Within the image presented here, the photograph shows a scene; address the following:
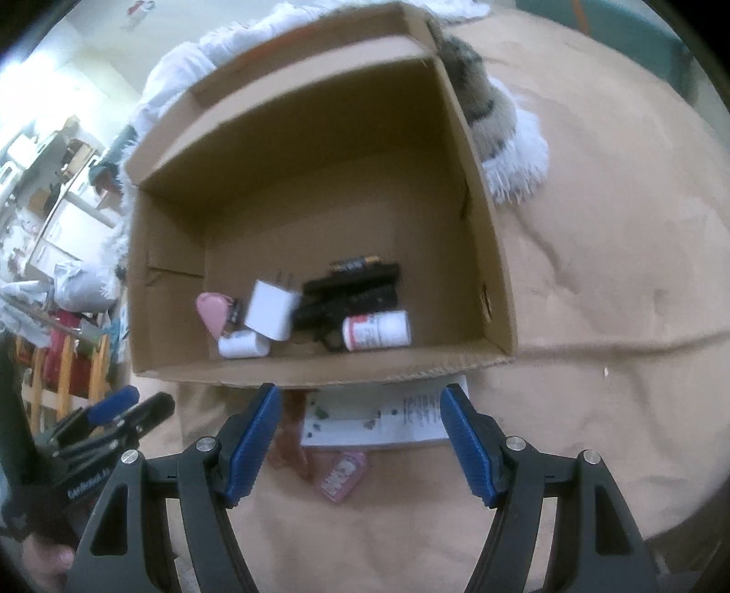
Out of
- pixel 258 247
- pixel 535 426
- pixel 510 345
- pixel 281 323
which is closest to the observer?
pixel 510 345

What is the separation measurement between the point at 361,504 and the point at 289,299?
0.169 metres

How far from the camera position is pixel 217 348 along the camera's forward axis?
26.6 cm

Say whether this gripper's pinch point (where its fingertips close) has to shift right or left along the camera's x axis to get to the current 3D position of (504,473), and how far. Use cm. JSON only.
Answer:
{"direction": "right", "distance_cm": 3.9}

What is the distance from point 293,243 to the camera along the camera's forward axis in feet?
0.806

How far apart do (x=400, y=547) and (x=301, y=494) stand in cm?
8.8

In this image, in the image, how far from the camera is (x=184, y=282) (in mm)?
251

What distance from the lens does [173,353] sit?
0.745 ft

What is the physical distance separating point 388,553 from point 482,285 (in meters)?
0.202

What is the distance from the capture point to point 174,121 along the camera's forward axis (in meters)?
0.219

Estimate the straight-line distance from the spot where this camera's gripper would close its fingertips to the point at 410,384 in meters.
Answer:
0.064

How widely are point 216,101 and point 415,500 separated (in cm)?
47.8

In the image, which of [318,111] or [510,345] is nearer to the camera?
[510,345]

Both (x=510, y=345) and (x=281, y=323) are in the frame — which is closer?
(x=510, y=345)

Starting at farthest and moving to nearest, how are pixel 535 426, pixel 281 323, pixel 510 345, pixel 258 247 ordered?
1. pixel 258 247
2. pixel 281 323
3. pixel 535 426
4. pixel 510 345

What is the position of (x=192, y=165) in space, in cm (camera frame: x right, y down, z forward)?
(-15.0, -13.1, 18.7)

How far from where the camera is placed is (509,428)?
0.525ft

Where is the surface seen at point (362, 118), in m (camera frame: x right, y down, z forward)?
(0.000, -0.148, 0.174)

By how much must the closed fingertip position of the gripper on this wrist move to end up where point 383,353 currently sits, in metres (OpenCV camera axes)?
(0.013, -0.010, 0.061)

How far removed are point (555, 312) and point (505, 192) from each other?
11.3cm

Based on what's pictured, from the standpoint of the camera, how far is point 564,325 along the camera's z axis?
16.9 cm

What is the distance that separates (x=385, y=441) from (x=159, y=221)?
286 millimetres

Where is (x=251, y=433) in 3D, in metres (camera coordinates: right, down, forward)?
(-0.036, 0.038, 0.080)

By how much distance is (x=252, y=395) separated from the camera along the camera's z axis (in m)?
0.233

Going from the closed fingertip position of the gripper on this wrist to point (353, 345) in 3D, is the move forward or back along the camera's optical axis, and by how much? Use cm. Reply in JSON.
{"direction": "forward", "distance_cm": 7.2}

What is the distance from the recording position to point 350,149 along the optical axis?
21.5 cm

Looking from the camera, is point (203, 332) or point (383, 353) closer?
point (383, 353)
